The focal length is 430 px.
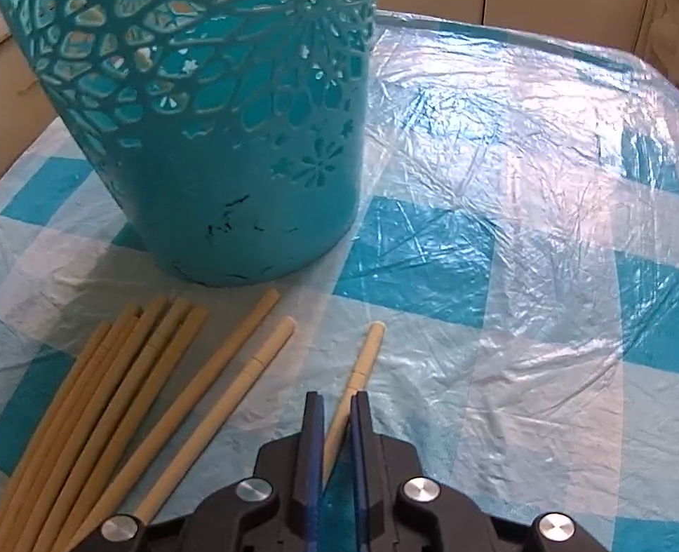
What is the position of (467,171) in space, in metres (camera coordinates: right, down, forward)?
(0.061, -0.050, 0.195)

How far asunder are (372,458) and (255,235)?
0.269 ft

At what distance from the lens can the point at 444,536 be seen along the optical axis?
62 mm

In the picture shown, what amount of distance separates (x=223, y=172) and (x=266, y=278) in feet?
0.174

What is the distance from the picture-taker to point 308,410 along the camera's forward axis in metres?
0.111

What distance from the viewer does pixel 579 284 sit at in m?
0.151

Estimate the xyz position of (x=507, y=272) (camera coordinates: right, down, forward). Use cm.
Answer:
(6.4, -0.2, 15.8)

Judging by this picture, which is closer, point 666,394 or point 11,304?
point 666,394

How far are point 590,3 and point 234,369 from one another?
1.018m

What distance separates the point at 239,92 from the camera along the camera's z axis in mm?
99

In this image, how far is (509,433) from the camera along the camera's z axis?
0.391 feet

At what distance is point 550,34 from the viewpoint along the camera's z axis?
2.589 feet

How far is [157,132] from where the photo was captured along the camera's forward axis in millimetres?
101

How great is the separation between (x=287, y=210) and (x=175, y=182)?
38mm

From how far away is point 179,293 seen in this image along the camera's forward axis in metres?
0.161

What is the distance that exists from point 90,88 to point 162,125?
0.022 meters

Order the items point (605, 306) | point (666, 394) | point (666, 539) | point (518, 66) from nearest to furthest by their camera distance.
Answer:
point (666, 539) < point (666, 394) < point (605, 306) < point (518, 66)

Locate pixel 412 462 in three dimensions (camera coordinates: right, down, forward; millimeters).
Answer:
(16, 41, 89)

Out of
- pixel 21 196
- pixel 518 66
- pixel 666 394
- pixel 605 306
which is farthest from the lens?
pixel 518 66

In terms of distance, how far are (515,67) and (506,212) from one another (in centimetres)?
15.7

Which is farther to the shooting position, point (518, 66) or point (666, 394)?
point (518, 66)

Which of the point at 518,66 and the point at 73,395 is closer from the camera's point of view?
the point at 73,395

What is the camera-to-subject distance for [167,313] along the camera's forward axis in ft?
0.514
